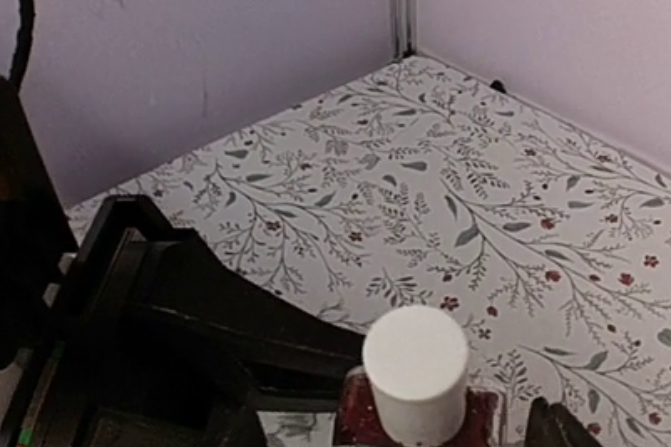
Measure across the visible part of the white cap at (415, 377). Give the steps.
Physical span ≈ 1.4 cm
Edge pixels: (368, 377), (466, 377)
Apparent span = 466 - 368 = 98 px
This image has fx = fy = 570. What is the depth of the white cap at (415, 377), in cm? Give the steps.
Depth = focal length · physical span / apparent span = 570 · 1.4 / 98 = 8.1 cm
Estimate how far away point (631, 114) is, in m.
0.671
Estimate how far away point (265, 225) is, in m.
0.598
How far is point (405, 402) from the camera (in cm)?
7.7
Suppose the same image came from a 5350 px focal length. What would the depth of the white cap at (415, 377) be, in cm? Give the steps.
Depth = focal length · physical span / apparent span = 5350 · 1.4 / 98 = 76.4 cm
